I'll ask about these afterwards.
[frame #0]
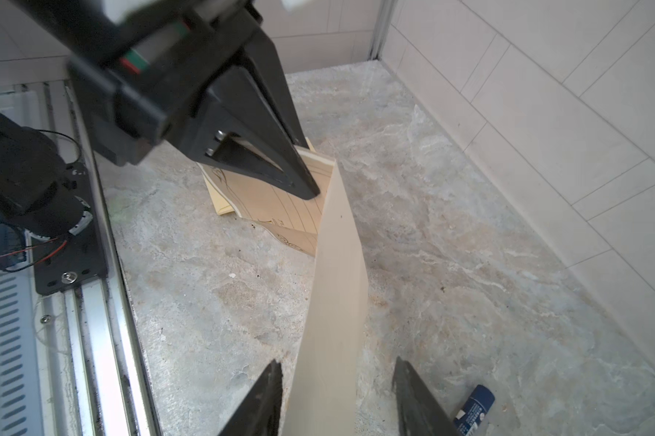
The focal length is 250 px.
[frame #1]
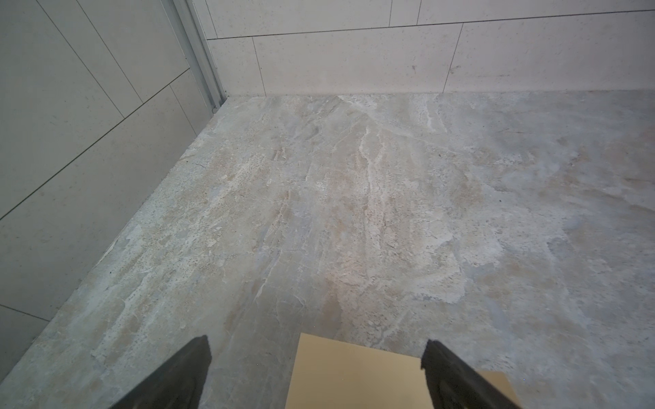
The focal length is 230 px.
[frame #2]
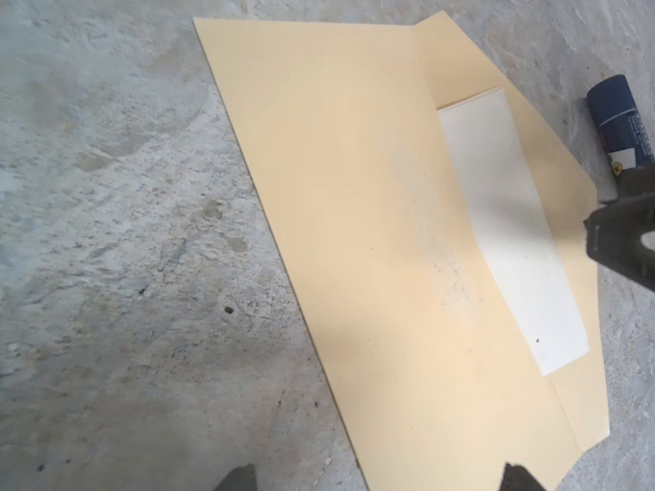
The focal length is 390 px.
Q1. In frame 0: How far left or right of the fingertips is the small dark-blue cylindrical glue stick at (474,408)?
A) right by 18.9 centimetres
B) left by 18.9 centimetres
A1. A

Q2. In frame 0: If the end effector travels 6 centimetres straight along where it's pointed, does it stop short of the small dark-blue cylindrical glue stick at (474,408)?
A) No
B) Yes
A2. B

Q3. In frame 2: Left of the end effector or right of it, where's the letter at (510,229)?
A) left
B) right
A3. B

